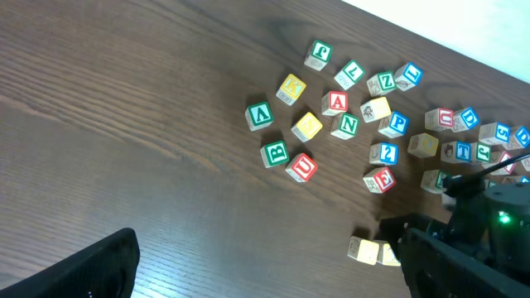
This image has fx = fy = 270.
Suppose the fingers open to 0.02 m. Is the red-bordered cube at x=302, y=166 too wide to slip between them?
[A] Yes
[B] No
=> [A]
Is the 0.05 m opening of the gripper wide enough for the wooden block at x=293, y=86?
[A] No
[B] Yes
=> [B]
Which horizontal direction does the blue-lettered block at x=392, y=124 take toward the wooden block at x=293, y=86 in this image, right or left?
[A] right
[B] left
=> [B]
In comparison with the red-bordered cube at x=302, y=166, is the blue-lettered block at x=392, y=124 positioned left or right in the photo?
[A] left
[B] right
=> [B]
